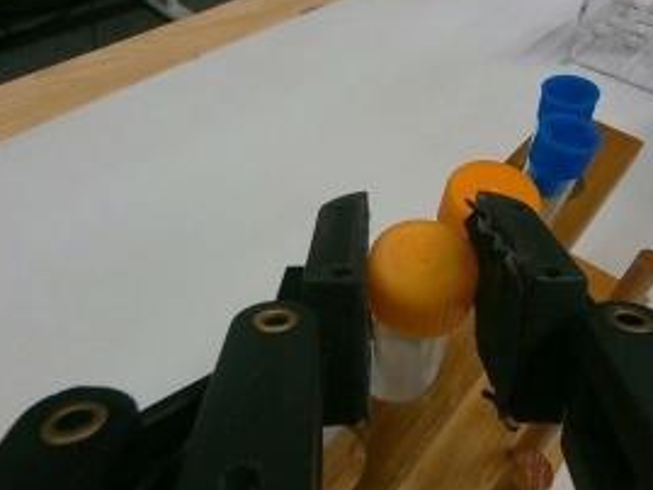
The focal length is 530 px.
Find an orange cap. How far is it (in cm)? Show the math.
Pixel: (423, 265)
Edge pixels: (422, 221), (422, 335)
Apparent size = 335 − 221 = 114 px
Real size ≈ 2.0 cm
Depth = focal length × real size ÷ apparent size = 530 × 2.0 ÷ 114 = 9.3 cm
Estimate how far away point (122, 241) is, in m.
0.261
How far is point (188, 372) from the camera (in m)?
0.214
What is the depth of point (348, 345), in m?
0.076
